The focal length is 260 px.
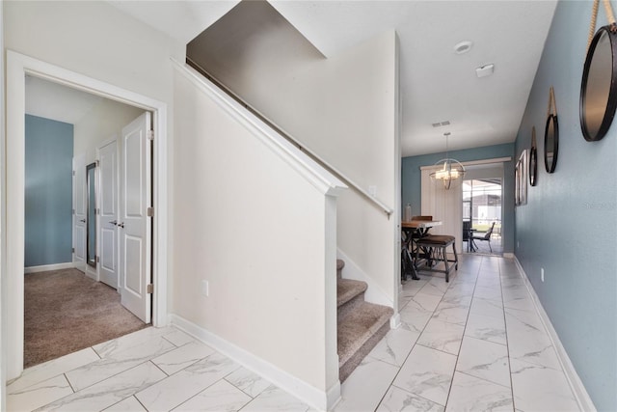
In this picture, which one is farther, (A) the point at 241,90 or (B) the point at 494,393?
(A) the point at 241,90

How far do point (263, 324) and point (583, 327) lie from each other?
175cm

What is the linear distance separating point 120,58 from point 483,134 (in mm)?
6070

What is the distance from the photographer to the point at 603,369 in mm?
1109

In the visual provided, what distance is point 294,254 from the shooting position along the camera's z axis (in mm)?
1399

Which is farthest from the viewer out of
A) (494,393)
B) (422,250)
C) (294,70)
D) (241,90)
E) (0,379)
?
(422,250)

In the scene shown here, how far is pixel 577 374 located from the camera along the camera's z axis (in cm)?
142

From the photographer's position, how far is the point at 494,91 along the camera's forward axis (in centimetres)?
347

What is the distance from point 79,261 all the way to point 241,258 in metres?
4.32

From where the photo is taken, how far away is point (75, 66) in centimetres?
177

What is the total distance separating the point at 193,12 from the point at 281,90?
47.3 inches

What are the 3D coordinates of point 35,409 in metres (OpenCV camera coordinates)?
(-1.39, 1.04, 1.31)

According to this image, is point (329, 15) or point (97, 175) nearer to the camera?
point (329, 15)

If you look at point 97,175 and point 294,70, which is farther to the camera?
point 97,175

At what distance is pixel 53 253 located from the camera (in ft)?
14.1

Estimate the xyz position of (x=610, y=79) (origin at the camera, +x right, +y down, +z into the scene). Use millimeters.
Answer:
(1220, -510, 1037)

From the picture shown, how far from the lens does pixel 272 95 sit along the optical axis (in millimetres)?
3160

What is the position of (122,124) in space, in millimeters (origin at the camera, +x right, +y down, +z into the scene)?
(-2296, -1002, 3180)

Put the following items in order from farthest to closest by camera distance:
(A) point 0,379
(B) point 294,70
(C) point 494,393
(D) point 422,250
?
1. (D) point 422,250
2. (B) point 294,70
3. (C) point 494,393
4. (A) point 0,379

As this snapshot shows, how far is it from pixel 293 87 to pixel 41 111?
13.4 feet

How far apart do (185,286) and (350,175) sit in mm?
1770

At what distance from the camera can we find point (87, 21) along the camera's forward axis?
182cm

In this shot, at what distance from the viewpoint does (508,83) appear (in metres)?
3.25
